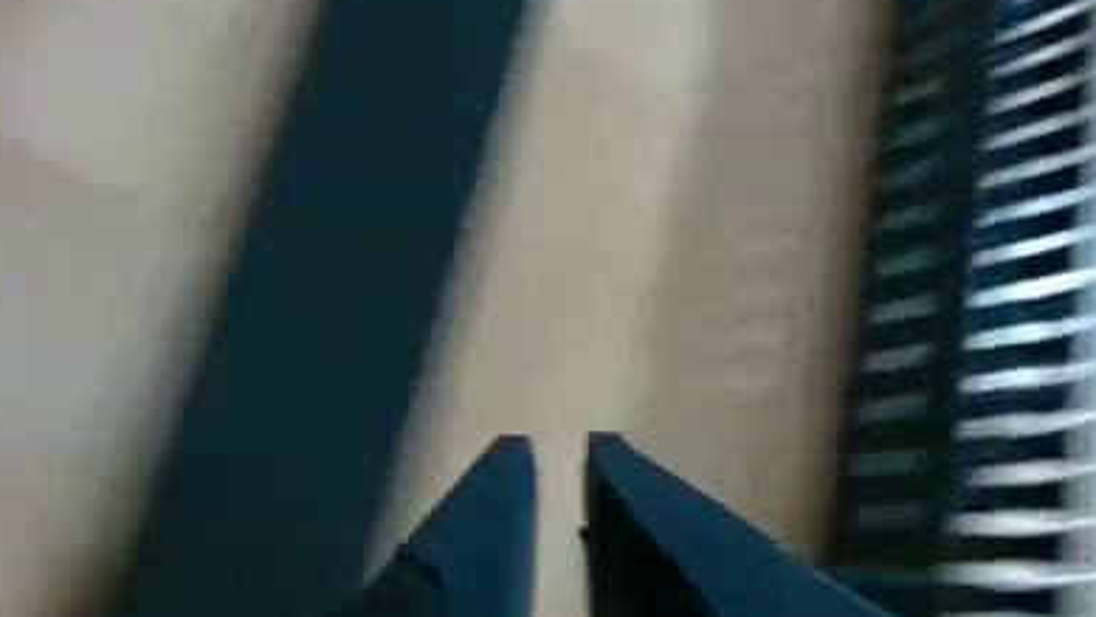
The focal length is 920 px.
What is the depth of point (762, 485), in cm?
23.3
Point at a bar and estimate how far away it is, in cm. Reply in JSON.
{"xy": [1007, 246], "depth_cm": 24.3}
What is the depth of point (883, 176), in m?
0.272
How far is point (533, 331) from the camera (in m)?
0.205
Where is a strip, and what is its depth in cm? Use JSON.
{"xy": [359, 190], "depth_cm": 18.8}
